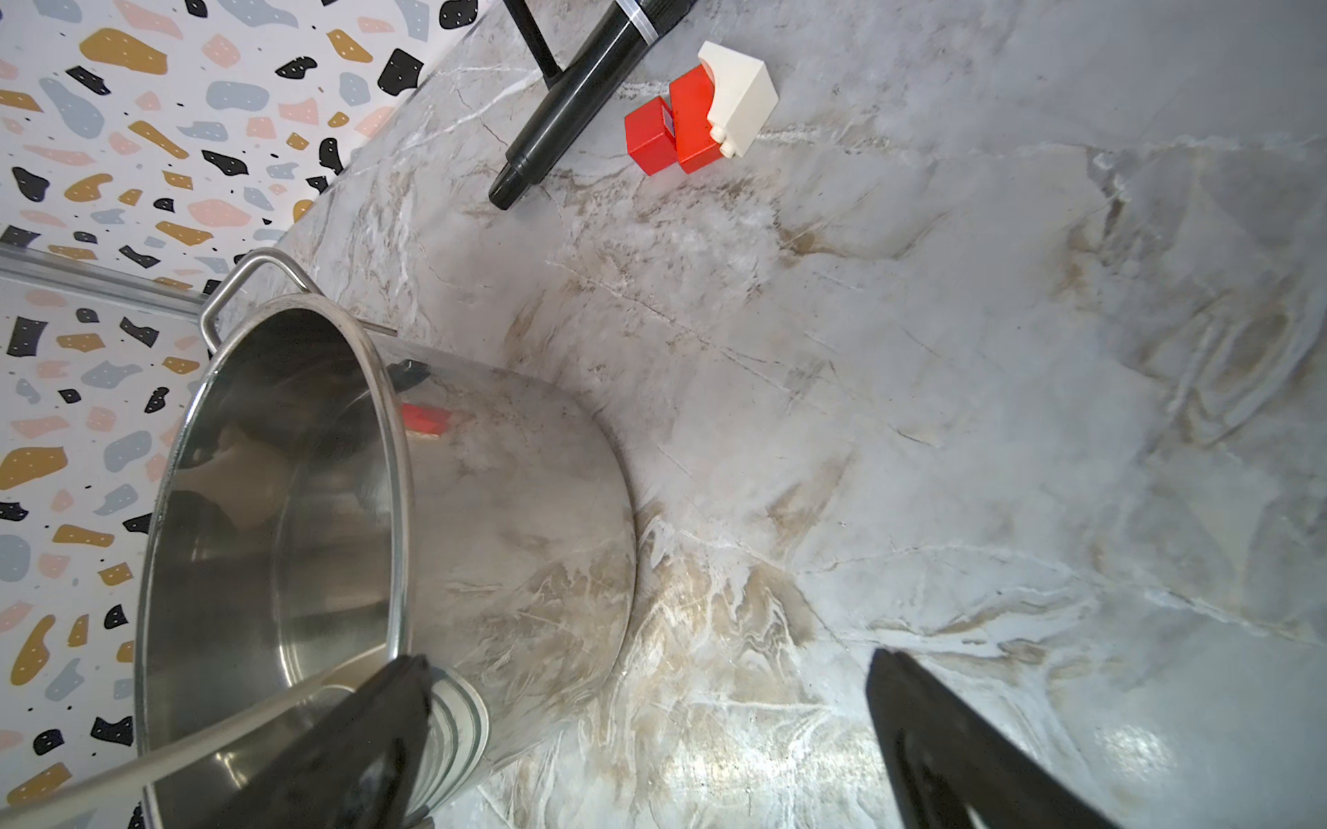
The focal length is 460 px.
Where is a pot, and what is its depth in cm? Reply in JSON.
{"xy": [394, 502], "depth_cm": 16.2}
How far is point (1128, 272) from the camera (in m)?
0.198
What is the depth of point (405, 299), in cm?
47.5
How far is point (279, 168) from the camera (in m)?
0.595
